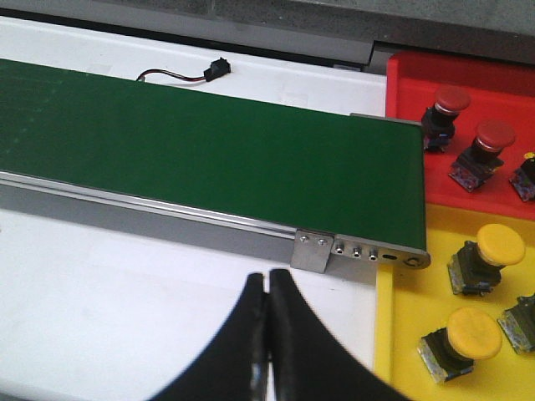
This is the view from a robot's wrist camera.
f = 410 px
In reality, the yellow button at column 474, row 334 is 3.8 centimeters wide.
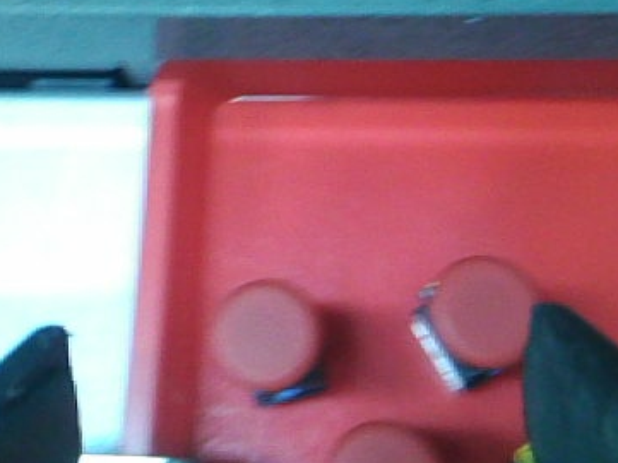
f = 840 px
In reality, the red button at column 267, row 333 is 3.7 centimeters wide.
